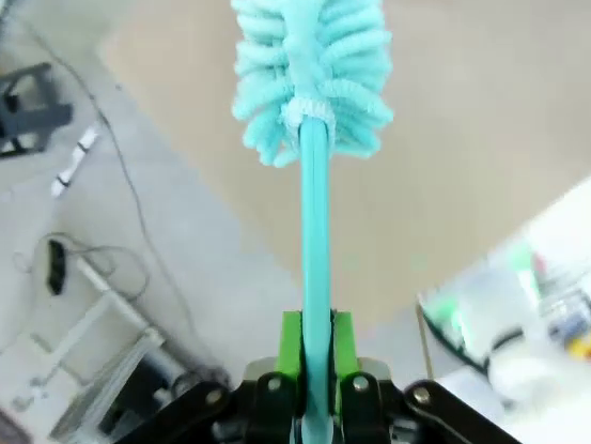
How far back from the lens is the point at column 515, row 417 in metres? Reply in plain English. Answer: 0.372 metres or so.
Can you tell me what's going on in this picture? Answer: A black gripper with green finger pads is holding a turquoise duster above a tan surface, with cables and other equipment blurred on the pale floor around it.
Is the point at column 216, row 341 less than 4 metres from the camera? Answer: yes
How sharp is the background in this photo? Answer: Quite blurry
For this image, determine the depth of the fluffy teal chenille duster located at column 310, row 59. Use metres. Reply in plain English. Answer: Looks like 0.131 metres.
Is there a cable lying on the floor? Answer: Yes, a thin dark cable runs across the floor on the left.
What's the depth to the point at column 523, row 118 in metres? Reply in plain English. Answer: Estimated at 0.427 metres.
